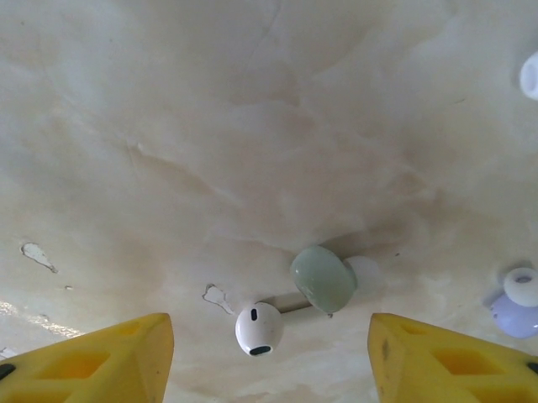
the mint-green bud side relative to gripper (left/right)	right
depth of the mint-green bud	9 cm
